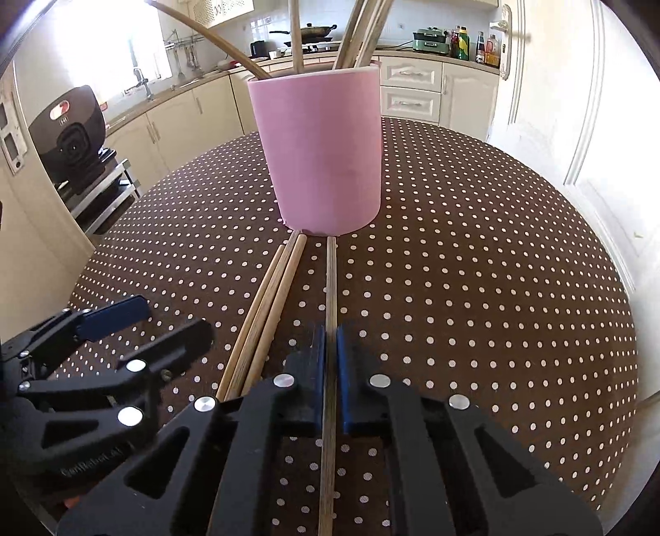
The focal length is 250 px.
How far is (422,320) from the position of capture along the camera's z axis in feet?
0.423

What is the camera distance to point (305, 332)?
0.429ft

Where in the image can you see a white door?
(578, 103)

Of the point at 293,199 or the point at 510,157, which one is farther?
the point at 510,157

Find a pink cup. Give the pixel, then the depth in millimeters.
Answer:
(320,153), 128 millimeters

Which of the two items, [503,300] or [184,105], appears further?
[184,105]

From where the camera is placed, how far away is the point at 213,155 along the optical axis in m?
0.308

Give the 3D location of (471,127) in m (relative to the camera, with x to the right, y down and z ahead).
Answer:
(0.917, -0.927, 1.285)

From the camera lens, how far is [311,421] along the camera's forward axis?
0.212ft

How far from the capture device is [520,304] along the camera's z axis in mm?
126

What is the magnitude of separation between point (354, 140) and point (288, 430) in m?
0.135

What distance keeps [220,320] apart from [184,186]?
20.7 centimetres

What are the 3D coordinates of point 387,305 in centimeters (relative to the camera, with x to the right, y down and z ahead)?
(3.2, 1.9, 13.7)

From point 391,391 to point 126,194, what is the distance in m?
0.937

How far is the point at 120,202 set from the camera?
612mm

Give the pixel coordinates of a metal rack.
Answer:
(100,190)

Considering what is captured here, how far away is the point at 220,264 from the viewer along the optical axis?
169mm

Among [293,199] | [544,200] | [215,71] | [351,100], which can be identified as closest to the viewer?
[351,100]

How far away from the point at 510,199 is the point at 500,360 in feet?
0.535

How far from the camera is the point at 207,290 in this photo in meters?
0.155
